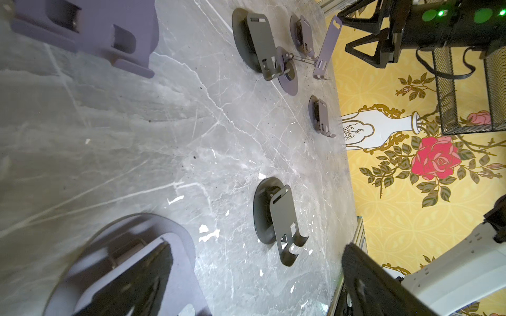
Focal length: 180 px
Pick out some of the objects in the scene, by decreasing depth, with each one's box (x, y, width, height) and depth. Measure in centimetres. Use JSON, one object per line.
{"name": "dark gray phone stand", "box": [308, 96, 28, 42], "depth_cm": 40.6}
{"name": "dark gray phone stand", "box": [287, 15, 56, 64], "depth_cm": 38.0}
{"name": "dark gray phone stand", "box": [232, 8, 57, 73], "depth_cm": 23.3}
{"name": "dark gray phone stand", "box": [253, 177, 55, 89], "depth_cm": 22.1}
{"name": "dark gray phone stand", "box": [11, 0, 148, 78], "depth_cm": 11.8}

